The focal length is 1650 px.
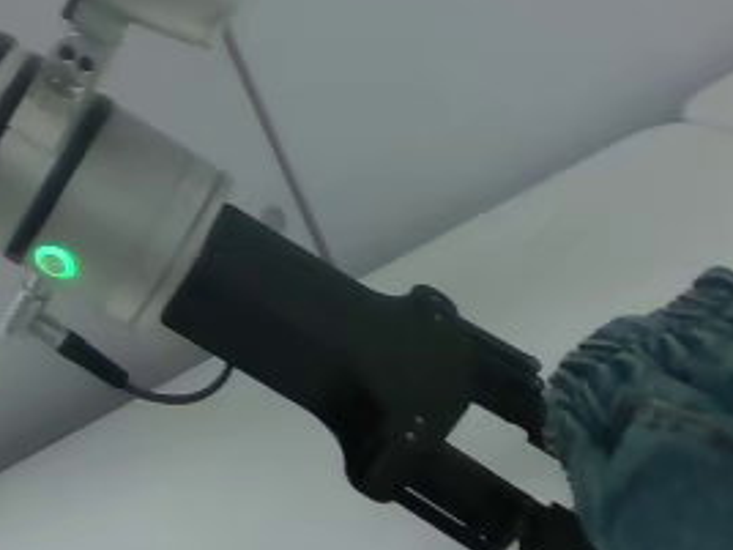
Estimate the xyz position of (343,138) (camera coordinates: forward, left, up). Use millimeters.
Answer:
(862, 12, 71)

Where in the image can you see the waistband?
(671, 362)

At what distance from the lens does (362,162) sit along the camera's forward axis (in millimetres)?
869

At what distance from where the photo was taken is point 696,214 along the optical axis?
0.773 metres

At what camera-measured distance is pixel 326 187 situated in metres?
0.866

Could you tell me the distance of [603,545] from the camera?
0.513m

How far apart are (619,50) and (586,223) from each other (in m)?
0.128

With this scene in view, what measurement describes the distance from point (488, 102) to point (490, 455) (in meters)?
0.290

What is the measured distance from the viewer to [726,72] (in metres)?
0.928

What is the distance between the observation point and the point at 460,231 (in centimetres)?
88.5

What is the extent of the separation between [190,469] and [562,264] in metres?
0.199

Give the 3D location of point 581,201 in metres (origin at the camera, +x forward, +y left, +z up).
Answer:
(0.850, -0.109, 0.037)

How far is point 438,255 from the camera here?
86.4 centimetres

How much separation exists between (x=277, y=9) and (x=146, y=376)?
0.669ft

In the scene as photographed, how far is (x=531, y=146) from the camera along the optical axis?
2.959 ft
